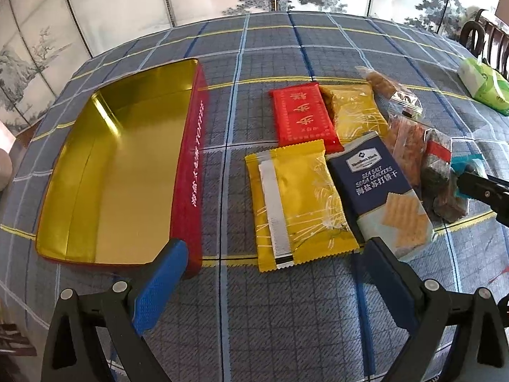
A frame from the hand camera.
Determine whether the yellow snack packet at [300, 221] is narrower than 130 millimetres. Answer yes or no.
Yes.
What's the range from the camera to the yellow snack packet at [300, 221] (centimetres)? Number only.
16
